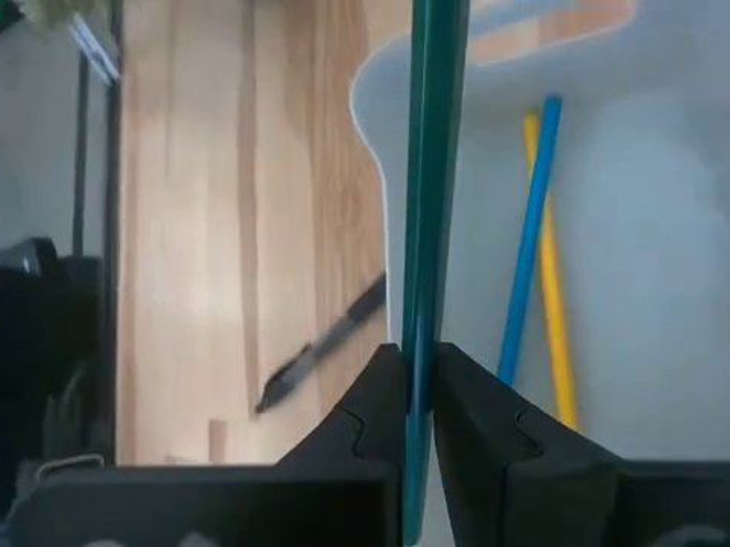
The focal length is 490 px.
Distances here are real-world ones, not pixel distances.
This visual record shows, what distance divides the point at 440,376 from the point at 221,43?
1.075 ft

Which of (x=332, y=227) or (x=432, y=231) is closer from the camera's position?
(x=432, y=231)

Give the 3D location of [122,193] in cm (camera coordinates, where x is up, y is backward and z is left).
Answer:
(6.2, -38.3, 18.8)

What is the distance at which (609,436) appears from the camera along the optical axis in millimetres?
198

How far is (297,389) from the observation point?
0.925 ft

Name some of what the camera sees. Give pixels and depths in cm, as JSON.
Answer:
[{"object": "blue pencil", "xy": [531, 228], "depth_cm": 21.5}, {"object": "green pencil", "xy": [429, 183], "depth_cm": 7.7}, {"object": "yellow pencil", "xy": [549, 289], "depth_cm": 21.0}]

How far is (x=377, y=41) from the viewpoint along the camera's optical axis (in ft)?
0.90

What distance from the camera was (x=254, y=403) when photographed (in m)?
0.30

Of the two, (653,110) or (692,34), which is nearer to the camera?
(692,34)

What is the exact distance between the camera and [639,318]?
7.73 inches

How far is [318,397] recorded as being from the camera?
0.900 feet

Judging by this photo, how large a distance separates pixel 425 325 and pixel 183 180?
0.995ft

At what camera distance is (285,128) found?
30.4 centimetres

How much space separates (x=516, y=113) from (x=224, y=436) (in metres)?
0.25

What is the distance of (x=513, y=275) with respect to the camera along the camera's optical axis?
0.729 ft

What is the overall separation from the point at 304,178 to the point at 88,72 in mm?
265

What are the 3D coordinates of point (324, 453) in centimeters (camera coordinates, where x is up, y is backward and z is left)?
(-2.2, -6.0, 0.5)

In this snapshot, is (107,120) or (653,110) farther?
(107,120)
